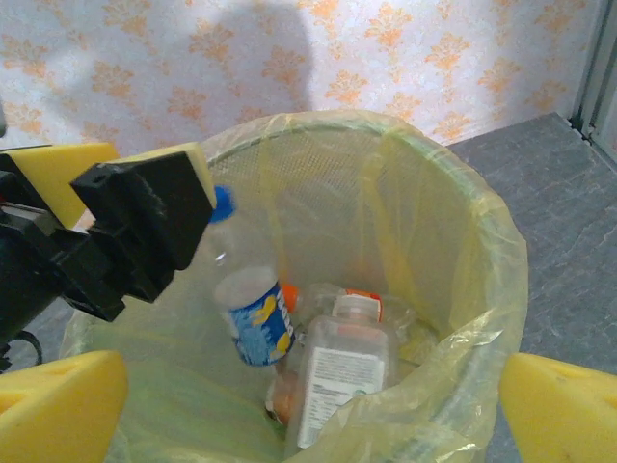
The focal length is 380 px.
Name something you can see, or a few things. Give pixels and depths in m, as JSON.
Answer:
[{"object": "white label", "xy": [342, 377], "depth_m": 0.327}, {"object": "blue label", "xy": [255, 313], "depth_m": 0.324}, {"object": "bin", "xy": [482, 213], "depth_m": 0.199}]

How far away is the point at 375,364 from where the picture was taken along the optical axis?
32.7 centimetres

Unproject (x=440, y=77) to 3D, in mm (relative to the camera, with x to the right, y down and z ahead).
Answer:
(181, -213, 531)

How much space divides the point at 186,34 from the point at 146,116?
134 millimetres

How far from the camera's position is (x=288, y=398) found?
0.389 meters

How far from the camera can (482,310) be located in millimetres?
173

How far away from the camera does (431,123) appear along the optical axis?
58.8cm

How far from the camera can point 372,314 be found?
0.364 m

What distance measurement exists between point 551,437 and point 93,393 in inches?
3.78

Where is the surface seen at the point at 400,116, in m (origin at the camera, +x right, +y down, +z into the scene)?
(0.134, -0.171, 0.572)

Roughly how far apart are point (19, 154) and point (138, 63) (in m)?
0.311

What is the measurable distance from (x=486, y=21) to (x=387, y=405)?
0.499m

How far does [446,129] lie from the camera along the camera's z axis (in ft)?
1.969

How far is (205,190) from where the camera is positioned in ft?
0.647

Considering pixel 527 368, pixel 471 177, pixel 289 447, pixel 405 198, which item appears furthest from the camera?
pixel 289 447

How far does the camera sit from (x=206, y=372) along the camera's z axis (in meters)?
0.318

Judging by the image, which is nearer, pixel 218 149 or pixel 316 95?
pixel 218 149

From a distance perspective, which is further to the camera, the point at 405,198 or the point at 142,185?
the point at 405,198
